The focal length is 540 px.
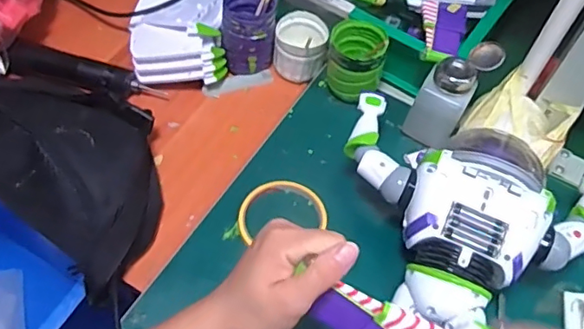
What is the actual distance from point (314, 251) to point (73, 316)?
13.07 inches

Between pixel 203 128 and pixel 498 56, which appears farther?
pixel 203 128

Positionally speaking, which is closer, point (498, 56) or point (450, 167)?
point (450, 167)

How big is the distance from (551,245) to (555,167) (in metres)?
0.167

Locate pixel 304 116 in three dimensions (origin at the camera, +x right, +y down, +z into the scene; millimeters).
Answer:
(14, -56, 636)

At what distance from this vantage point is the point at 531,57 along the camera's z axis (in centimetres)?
54.3

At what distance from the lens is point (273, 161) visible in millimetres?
601

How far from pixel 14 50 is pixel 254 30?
286 mm

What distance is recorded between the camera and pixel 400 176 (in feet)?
1.686

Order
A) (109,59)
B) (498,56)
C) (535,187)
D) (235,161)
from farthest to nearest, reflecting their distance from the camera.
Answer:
(109,59) > (235,161) > (498,56) > (535,187)

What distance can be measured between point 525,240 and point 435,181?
3.48 inches

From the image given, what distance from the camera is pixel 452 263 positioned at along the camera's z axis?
0.482 metres

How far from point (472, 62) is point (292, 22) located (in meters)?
0.222

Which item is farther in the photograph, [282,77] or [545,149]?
[282,77]

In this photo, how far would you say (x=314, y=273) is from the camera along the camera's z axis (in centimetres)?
32.0

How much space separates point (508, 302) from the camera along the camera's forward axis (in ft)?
1.765

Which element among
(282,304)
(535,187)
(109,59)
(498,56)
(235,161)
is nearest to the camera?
(282,304)

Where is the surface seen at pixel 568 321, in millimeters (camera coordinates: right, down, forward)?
(259, 147, 524)

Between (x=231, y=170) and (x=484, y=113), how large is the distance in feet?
0.896

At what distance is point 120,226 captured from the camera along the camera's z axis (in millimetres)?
501

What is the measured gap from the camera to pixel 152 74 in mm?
637

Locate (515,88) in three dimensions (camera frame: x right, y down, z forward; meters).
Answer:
(0.225, -0.077, 0.556)

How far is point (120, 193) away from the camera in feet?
1.705
